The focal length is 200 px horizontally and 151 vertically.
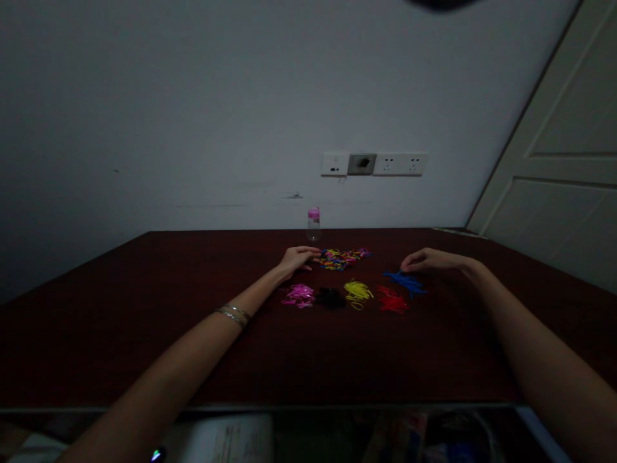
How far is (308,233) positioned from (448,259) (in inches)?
14.97

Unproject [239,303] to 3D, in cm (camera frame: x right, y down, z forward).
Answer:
(-11.2, 15.3, 31.9)

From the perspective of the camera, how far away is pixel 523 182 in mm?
607

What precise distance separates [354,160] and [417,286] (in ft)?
1.621

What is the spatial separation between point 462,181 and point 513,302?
56.9cm

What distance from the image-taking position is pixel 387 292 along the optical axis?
0.413 m

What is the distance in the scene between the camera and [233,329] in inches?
11.25

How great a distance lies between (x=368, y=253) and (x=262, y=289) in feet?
1.068

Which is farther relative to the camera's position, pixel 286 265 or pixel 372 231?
pixel 372 231

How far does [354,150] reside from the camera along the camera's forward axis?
616 mm

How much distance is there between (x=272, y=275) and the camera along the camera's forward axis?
0.382 metres

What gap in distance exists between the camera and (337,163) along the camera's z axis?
630 mm

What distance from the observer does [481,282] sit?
1.101 ft

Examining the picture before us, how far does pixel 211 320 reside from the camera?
0.281m

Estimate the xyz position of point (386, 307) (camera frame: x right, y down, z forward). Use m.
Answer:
(0.142, 0.184, 0.374)

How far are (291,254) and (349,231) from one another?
38.8cm

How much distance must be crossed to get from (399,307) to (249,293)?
0.274 meters

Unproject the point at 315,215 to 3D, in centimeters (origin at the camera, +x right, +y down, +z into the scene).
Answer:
(2.1, -6.3, 60.0)

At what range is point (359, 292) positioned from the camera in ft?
1.332
